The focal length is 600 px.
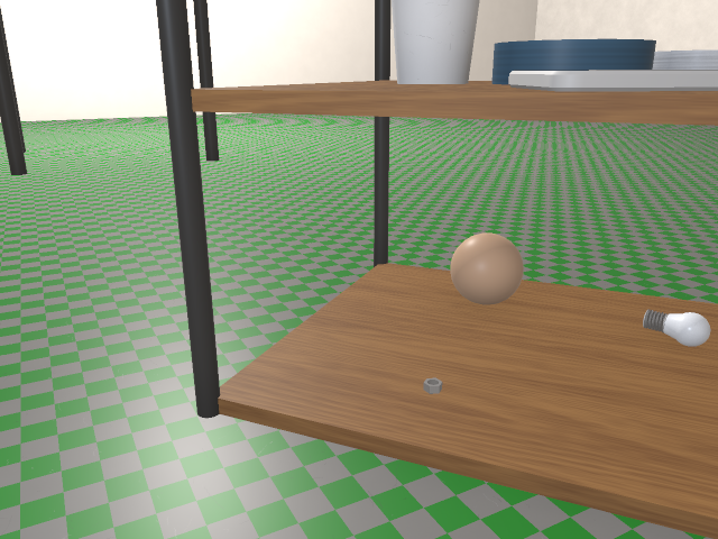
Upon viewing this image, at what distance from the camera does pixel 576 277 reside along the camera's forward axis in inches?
22.58

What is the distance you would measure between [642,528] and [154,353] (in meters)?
0.317

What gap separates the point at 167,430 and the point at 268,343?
0.119m

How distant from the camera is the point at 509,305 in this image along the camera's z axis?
0.478 m

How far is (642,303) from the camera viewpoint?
0.481 metres

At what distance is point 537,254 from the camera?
2.124 ft

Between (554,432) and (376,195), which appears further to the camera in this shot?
(376,195)

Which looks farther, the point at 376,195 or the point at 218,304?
the point at 376,195

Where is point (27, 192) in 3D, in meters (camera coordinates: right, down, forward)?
(-0.546, -0.127, 0.990)

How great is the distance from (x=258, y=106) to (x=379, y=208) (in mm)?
293

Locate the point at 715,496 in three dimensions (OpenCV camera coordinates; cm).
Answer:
(15.6, 10.0, 26.4)

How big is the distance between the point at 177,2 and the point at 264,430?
0.221 meters

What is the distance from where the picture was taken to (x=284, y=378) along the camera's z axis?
14.41 inches

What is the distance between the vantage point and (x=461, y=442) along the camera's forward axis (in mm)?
303

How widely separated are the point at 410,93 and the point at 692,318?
0.885 feet

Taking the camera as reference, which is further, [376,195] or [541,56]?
[376,195]

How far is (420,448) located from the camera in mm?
300

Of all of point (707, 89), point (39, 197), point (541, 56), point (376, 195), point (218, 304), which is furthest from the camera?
point (39, 197)

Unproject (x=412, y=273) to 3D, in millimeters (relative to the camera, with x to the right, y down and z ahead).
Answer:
(49, 4, 556)

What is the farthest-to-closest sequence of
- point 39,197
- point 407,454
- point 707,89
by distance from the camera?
point 39,197 → point 407,454 → point 707,89

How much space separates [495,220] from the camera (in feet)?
2.602

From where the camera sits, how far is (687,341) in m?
0.399

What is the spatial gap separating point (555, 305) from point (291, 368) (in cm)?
22.5
